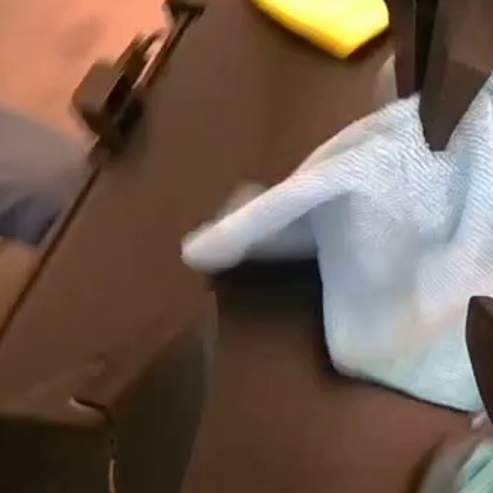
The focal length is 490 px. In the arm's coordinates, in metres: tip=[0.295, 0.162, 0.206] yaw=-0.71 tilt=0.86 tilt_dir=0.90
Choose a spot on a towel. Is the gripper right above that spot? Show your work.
Towel: pixel (424, 224)
Spot straight below the gripper: (331, 424)
Offset right in the image ~ 0.041 m
Offset up in the image ~ 0.068 m
Image right, in the arm's axes = (cos(yaw), sin(yaw)) = (cos(-0.71), sin(-0.71)) = (0.758, -0.652)
Image up, in the arm's axes = (-sin(yaw), cos(yaw)) = (0.652, 0.758)
Move = offset right * image right + offset up * image up = 0.041 * (0.758, -0.652) + 0.068 * (0.652, 0.758) = (0.075, 0.025) m
Goal = tip + move = (0.295, 0.162) + (0.075, 0.025) = (0.370, 0.187) m
Length of the move = sqrt(0.075**2 + 0.025**2) = 0.079 m
Lined up (within 0.02 m)? 0.079 >= 0.02, so no
